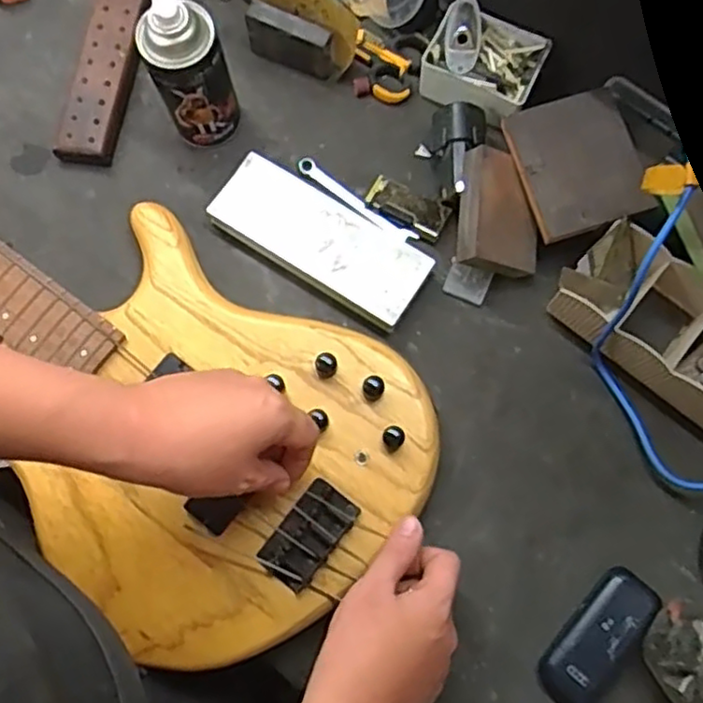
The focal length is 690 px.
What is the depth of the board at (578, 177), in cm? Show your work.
Endpoints: (551, 101), (598, 228)
True span ≈ 11.5 cm
Apparent span = √((598 - 551)² + (228 - 101)²) = 135 px
Depth = focal length × true span / apparent span = 690 × 11.5 / 135 = 58.8 cm
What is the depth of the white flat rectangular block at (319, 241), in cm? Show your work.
Endpoints: (226, 182), (414, 298)
True span ≈ 20.0 cm
Apparent span = √((414 - 226)² + (298 - 182)²) = 221 px
Depth = focal length × true span / apparent span = 690 × 20.0 / 221 = 62.4 cm
